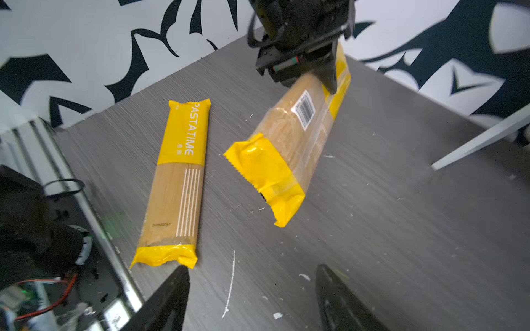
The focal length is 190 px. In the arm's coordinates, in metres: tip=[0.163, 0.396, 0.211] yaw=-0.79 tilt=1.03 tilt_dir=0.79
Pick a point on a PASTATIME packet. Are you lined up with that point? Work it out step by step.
PASTATIME packet: at (181, 177)
Going straight down, the gripper lands at: (255, 286)
Offset right in the image ~ -0.124 m
Offset up in the image ~ 0.148 m
Image right, in the arm's axes = (cos(yaw), sin(yaw)) = (cos(-0.79), sin(-0.79)) = (0.704, -0.710)
Image up, in the arm's axes = (-sin(yaw), cos(yaw)) = (0.710, 0.704)
Move = offset right * image right + offset up * image up = -0.124 * (0.704, -0.710) + 0.148 * (0.710, 0.704) = (0.018, 0.192) m
Goal = tip + move = (0.163, 0.396) + (0.018, 0.192) = (0.181, 0.588) m
Length of the move = sqrt(0.018**2 + 0.192**2) = 0.193 m
Lined up (within 0.02 m)? 0.193 >= 0.02, so no
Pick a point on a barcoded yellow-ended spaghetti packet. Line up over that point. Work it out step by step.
Barcoded yellow-ended spaghetti packet: at (289, 137)
Going straight down, the gripper lands at: (255, 286)
Offset right in the image ~ 0.033 m
Offset up in the image ~ 0.101 m
Image right, in the arm's axes = (cos(yaw), sin(yaw)) = (cos(-0.79), sin(-0.79)) = (0.704, -0.710)
Image up, in the arm's axes = (-sin(yaw), cos(yaw)) = (0.710, 0.704)
Move = offset right * image right + offset up * image up = 0.033 * (0.704, -0.710) + 0.101 * (0.710, 0.704) = (0.095, 0.048) m
Goal = tip + move = (0.163, 0.396) + (0.095, 0.048) = (0.258, 0.444) m
Length of the move = sqrt(0.095**2 + 0.048**2) = 0.106 m
Lined up already (within 0.02 m)? 0.106 >= 0.02, so no
